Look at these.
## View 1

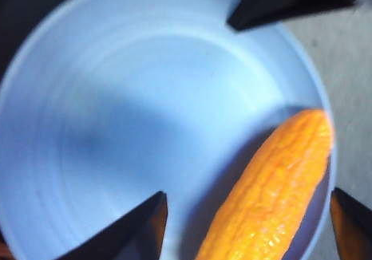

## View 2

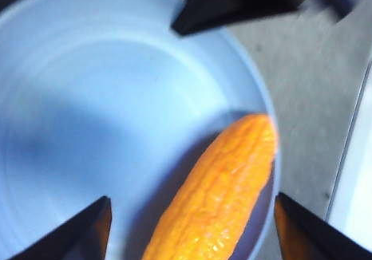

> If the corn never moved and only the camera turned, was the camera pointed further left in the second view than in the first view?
No.
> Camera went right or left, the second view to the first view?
Left.
